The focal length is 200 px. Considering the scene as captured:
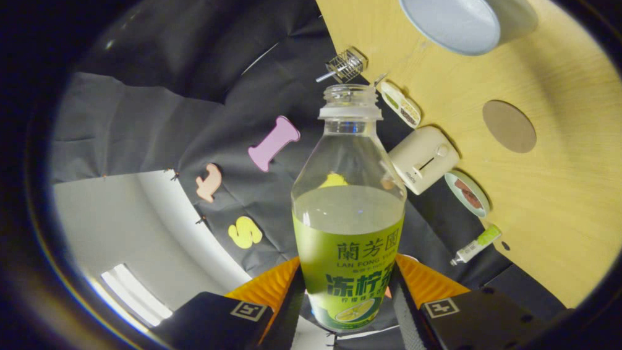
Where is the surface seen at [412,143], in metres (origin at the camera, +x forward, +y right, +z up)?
(0.436, 0.244, 0.088)

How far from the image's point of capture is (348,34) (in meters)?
0.46

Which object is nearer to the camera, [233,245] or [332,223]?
[332,223]

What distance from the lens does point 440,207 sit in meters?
0.67

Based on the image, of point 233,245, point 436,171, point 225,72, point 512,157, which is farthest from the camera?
point 233,245

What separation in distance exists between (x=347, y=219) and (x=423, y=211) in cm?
77.1

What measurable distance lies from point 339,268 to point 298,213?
36 mm

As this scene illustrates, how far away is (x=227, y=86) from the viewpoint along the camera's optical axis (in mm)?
917

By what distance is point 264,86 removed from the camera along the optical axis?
882 millimetres

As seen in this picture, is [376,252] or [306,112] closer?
[376,252]

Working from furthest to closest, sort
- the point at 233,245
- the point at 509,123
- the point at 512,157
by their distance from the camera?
the point at 233,245 > the point at 512,157 > the point at 509,123

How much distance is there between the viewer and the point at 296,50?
78.7 centimetres

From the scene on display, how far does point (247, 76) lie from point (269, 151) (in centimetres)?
49.2

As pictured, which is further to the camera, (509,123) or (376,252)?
(509,123)

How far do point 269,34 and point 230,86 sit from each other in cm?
38.2

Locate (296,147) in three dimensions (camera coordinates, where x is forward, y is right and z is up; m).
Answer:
(0.876, -0.067, 0.138)

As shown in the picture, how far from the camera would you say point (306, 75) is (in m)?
0.80

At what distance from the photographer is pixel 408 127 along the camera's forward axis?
2.237 ft

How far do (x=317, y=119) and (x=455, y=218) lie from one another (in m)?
0.76

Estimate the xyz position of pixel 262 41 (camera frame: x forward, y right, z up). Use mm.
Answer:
(744, -286, 744)

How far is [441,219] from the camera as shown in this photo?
0.67 meters

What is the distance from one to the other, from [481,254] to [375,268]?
0.94 meters

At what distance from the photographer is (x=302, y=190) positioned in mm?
90
